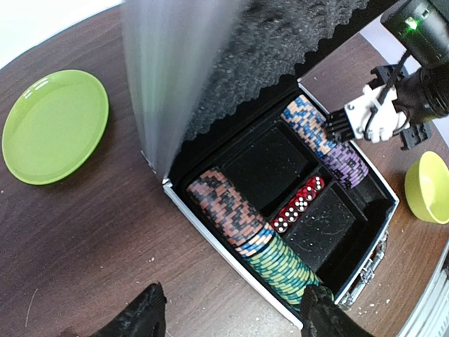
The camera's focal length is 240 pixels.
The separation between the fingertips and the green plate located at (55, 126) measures 27.4 centimeters.
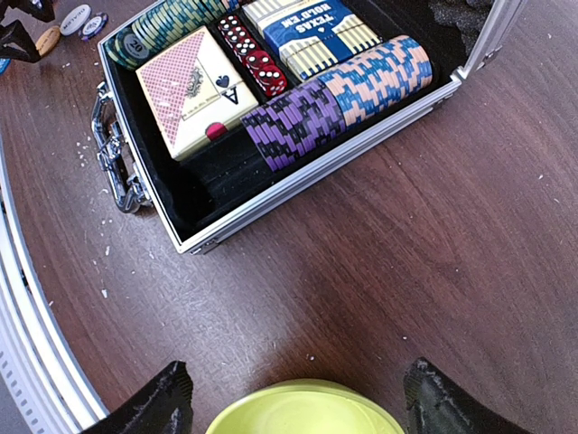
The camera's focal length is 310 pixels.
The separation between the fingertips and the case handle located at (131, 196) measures 15.7 centimeters.
